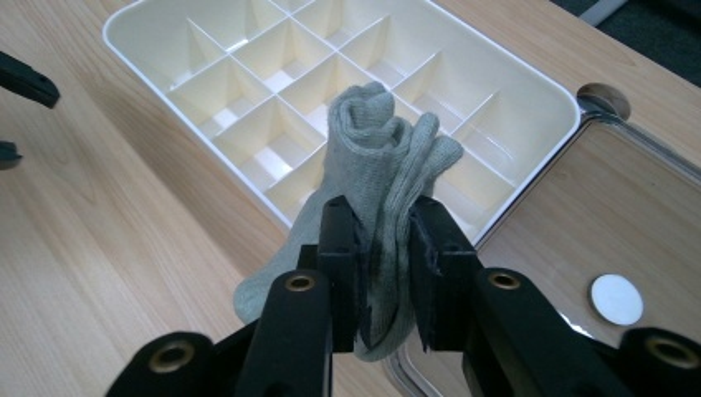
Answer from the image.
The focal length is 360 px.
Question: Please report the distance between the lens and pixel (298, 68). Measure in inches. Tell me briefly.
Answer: Somewhere near 13.2 inches.

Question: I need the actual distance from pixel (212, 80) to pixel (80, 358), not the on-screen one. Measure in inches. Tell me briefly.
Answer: Somewhere around 8.5 inches.

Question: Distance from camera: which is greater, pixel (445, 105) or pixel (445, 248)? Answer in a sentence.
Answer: Pixel (445, 105), it's more distant.

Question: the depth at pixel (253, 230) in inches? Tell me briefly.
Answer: Estimated at 10.7 inches.

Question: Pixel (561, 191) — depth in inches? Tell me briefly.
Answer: Estimated at 11.5 inches.

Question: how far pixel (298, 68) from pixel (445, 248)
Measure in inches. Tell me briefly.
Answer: Roughly 11.8 inches in a straight line.

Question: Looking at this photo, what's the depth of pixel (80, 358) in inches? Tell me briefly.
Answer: 9.2 inches or so.

